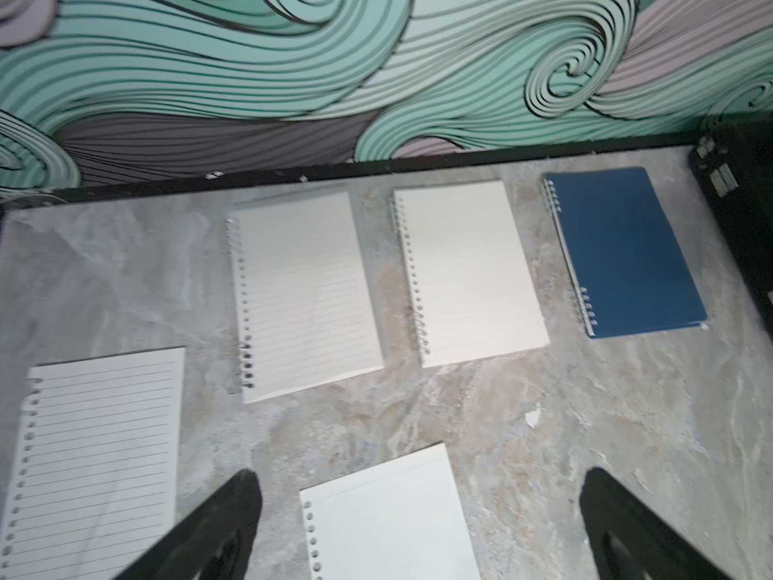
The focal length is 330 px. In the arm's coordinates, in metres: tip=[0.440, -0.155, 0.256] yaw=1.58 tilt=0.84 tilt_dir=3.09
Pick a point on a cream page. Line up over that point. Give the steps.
Cream page: pixel (388, 522)
Spot straight below the gripper: (404, 444)
Gap right in the image ≈ -0.014 m
Gap up in the image ≈ -0.064 m
Image right, in the arm's axes = (cos(yaw), sin(yaw)) = (cos(1.58), sin(1.58)) = (-0.009, 1.000)
Image up, in the arm's axes = (-sin(yaw), cos(yaw)) = (-1.000, -0.009)
Move = gap right · image right + gap up · image up = -0.014 · (-0.009, 1.000) + (-0.064) · (-1.000, -0.009) = (0.064, -0.013) m
Goal = tip + move = (0.440, -0.155) + (0.064, -0.013) = (0.504, -0.168) m
Length of the move = √(0.064² + (-0.013)²) = 0.065 m
Already lined up (within 0.02 m)? 0.065 ≥ 0.02, so no
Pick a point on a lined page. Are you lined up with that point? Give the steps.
Lined page: pixel (97, 452)
Spot straight below the gripper: (404, 444)
Gap right in the image ≈ -0.295 m
Gap up in the image ≈ -0.005 m
Image right, in the arm's axes = (cos(yaw), sin(yaw)) = (cos(1.58), sin(1.58)) = (-0.009, 1.000)
Image up, in the arm's axes = (-sin(yaw), cos(yaw)) = (-1.000, -0.009)
Move = gap right · image right + gap up · image up = -0.295 · (-0.009, 1.000) + (-0.005) · (-1.000, -0.009) = (0.008, -0.295) m
Goal = tip + move = (0.440, -0.155) + (0.008, -0.295) = (0.448, -0.450) m
Length of the move = √(0.008² + (-0.295)²) = 0.295 m
Lined up (within 0.02 m)? 0.295 ≥ 0.02, so no
